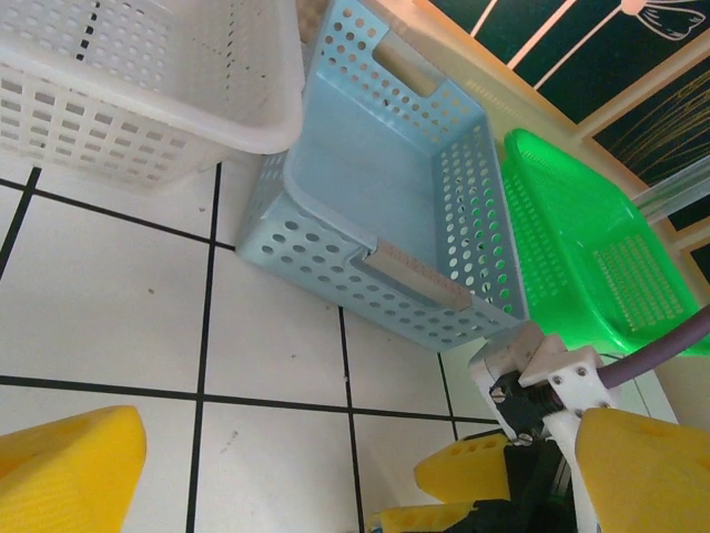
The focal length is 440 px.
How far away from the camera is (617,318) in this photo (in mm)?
649

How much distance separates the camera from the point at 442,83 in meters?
0.465

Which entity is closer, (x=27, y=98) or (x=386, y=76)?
(x=27, y=98)

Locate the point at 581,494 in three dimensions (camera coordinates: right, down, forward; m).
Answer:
(0.089, 0.088, 0.169)

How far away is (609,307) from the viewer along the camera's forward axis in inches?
25.92

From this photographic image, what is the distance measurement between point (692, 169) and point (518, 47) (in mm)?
434

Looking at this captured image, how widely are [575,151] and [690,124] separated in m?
0.165

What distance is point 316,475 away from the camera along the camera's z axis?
250 mm

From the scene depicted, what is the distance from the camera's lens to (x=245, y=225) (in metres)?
0.286

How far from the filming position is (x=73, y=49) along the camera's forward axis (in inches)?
11.05

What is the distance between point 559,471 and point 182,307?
21.0cm

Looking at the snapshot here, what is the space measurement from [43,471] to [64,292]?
0.179 m

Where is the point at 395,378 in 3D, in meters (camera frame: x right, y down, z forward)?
(0.032, 0.081, 0.325)

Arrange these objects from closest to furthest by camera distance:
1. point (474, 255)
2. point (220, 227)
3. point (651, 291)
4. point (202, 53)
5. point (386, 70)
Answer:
point (220, 227), point (202, 53), point (474, 255), point (386, 70), point (651, 291)

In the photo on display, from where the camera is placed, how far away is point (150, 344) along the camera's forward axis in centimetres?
22.8

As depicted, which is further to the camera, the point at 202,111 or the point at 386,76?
the point at 386,76

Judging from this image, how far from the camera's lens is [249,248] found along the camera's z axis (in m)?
0.277
